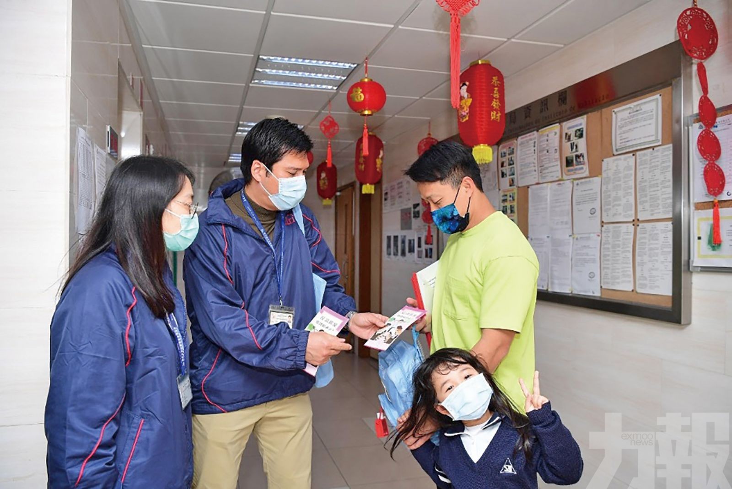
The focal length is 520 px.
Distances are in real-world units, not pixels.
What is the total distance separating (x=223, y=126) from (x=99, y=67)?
10.1ft

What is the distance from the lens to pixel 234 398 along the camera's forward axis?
1.64m

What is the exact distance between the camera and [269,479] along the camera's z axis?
1.82m

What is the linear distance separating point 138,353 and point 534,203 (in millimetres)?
2677

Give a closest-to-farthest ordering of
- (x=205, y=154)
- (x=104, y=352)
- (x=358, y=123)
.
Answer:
1. (x=104, y=352)
2. (x=358, y=123)
3. (x=205, y=154)

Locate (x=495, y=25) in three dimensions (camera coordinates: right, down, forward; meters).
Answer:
(0.68, -1.15, 2.74)

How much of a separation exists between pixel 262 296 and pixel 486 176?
8.35 feet

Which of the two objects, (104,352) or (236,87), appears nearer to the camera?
(104,352)

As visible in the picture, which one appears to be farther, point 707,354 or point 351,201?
point 351,201

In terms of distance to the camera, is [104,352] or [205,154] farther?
[205,154]

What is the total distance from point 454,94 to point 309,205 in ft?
21.2

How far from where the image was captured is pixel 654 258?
2.42 m

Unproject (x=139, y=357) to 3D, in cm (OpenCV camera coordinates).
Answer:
(-49, 25, 114)

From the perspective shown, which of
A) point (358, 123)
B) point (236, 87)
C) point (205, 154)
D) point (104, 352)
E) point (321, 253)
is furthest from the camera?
point (205, 154)

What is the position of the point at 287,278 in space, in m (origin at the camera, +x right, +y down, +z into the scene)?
(-0.26, 0.11, 1.74)

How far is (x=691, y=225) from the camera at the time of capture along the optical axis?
7.32 ft

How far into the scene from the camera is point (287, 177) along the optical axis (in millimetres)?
1749

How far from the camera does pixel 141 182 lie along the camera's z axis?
4.00ft

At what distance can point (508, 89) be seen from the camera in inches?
142

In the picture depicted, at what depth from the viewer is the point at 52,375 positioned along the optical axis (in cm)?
106

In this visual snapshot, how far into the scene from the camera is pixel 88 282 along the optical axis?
109cm

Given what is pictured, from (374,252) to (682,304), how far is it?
4.33 meters

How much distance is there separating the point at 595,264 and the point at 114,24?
264 cm
